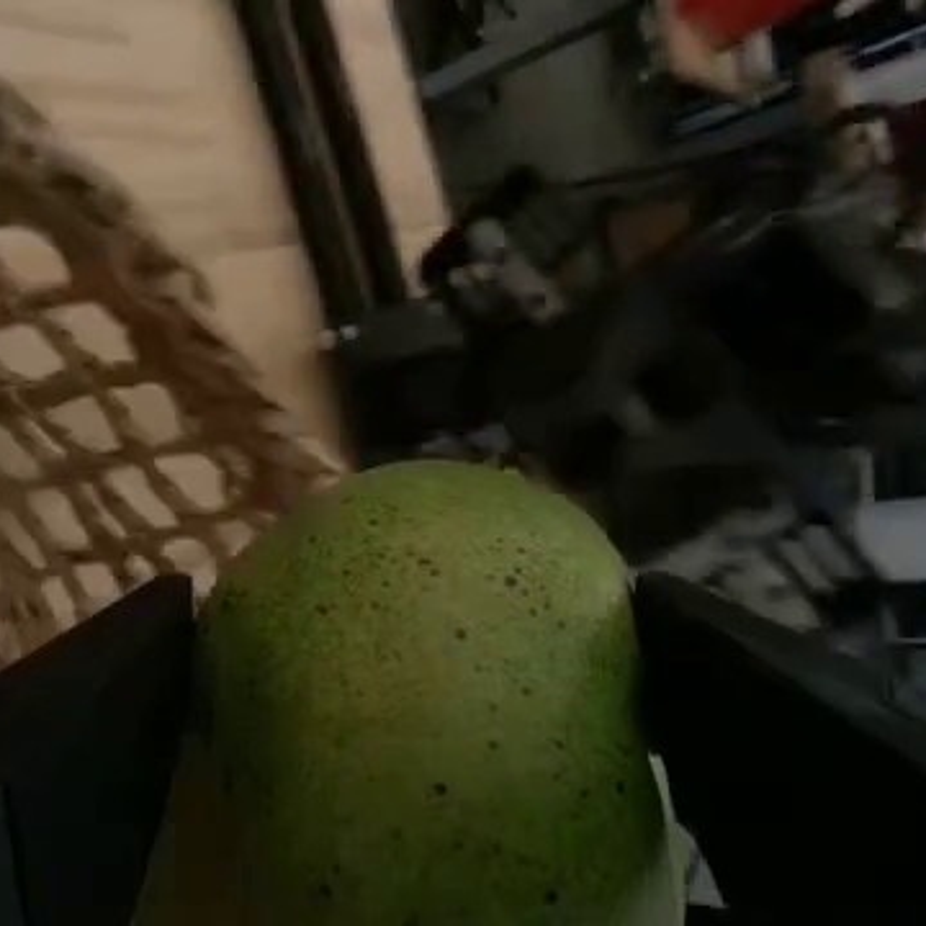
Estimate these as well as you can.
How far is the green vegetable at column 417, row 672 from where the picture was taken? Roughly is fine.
Approx. 84 mm
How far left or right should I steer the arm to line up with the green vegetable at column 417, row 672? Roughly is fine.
Left: 3 mm
